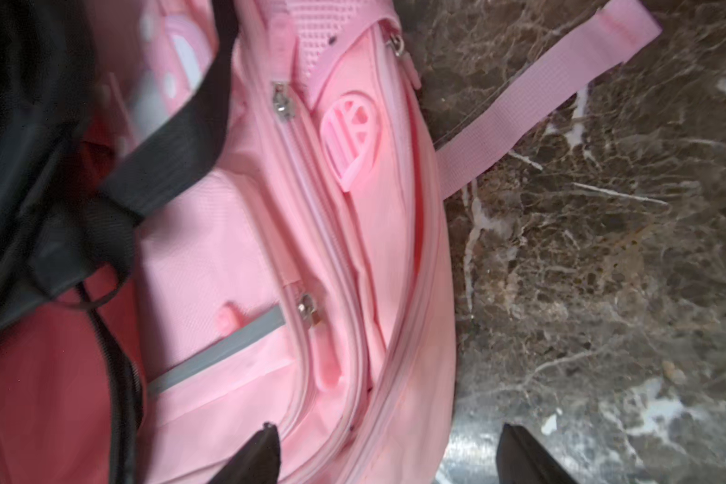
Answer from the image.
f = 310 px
closest to end effector among the pink backpack at pixel 244,260 and the loose pink strap at pixel 548,86: the pink backpack
